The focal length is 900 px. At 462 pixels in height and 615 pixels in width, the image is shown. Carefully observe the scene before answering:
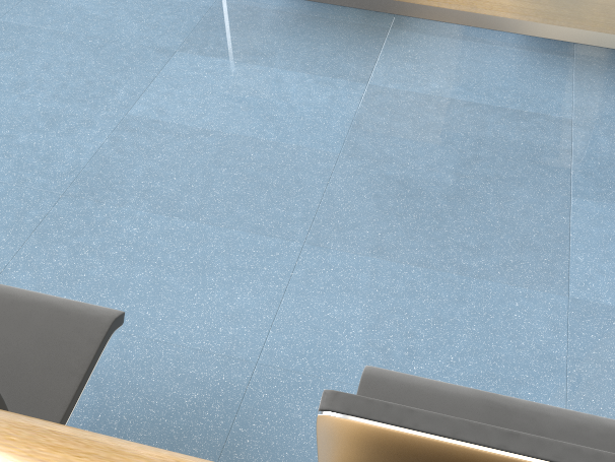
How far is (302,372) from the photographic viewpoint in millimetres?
2159

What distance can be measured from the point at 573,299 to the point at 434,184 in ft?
1.98

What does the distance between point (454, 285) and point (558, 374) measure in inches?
15.0

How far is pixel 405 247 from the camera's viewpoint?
257cm

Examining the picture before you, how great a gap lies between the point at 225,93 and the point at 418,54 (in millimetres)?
823

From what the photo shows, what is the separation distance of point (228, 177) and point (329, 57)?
0.90 meters

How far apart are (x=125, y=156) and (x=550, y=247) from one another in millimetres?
1328

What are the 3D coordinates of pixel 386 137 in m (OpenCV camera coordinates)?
(0.26, -0.31, 3.03)

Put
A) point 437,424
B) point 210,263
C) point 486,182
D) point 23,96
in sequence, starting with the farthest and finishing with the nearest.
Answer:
1. point 23,96
2. point 486,182
3. point 210,263
4. point 437,424

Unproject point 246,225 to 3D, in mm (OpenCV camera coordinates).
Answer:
(-178, -14, 2599)

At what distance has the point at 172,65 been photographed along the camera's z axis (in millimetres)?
3336

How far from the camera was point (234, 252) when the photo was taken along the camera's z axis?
2.50 m

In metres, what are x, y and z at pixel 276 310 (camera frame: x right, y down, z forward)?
(-0.08, 0.21, 2.33)

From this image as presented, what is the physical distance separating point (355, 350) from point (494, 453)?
1.35m

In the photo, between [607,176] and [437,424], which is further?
[607,176]

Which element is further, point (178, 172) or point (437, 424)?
point (178, 172)

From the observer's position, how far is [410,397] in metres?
1.57

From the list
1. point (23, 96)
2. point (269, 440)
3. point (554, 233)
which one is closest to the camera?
point (269, 440)

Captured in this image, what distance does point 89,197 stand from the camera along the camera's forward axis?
266cm

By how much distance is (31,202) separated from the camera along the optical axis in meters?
2.62

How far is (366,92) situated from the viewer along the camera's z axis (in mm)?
3267

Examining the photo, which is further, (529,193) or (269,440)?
(529,193)

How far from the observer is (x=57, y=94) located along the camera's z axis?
10.2ft
